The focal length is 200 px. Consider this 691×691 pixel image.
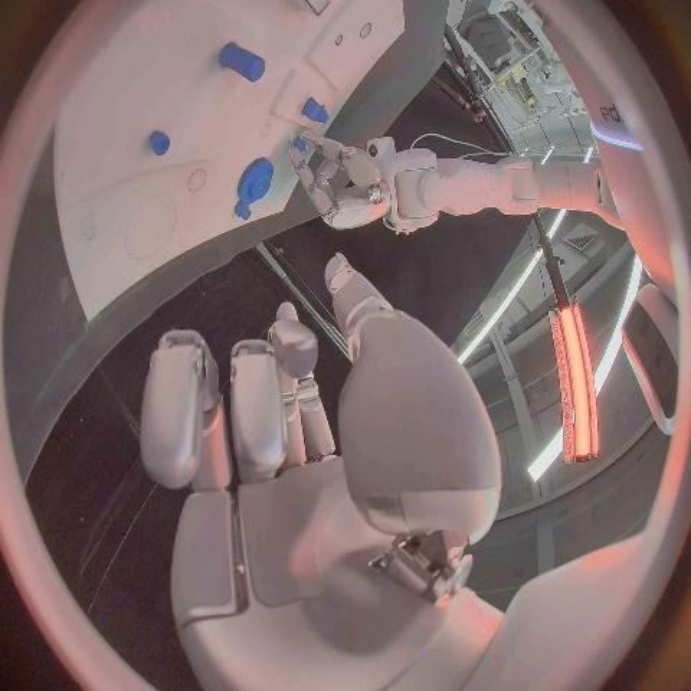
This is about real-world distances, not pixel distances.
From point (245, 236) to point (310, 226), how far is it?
679 millimetres

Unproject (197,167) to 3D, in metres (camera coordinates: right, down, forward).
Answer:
(-0.147, -0.147, 0.140)

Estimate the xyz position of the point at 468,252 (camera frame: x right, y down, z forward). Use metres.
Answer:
(0.757, -0.427, 0.946)

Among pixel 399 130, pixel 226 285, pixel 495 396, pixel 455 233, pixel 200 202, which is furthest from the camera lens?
pixel 495 396

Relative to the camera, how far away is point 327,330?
94.0 centimetres

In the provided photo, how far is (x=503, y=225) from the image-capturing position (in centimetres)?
86.4

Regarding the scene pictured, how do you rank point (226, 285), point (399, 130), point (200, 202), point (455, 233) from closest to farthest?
point (200, 202) → point (399, 130) → point (226, 285) → point (455, 233)

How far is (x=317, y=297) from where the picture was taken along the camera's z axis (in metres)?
1.016

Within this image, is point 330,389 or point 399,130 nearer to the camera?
point 399,130

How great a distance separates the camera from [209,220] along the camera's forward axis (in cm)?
21.8

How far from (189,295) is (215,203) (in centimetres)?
55.1

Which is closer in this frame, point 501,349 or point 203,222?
point 203,222

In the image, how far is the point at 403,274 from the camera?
0.976 meters

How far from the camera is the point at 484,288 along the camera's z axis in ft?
3.339

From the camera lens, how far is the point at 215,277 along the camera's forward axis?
668mm

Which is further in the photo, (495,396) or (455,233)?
(495,396)

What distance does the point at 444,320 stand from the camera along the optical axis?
1070 millimetres

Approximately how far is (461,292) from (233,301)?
1.201 metres

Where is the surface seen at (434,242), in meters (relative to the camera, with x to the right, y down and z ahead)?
(0.512, -0.437, 0.925)

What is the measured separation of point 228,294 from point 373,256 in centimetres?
70.0

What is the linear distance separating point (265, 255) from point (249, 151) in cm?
72.7

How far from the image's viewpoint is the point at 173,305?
546 millimetres

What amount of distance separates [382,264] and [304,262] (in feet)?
1.313
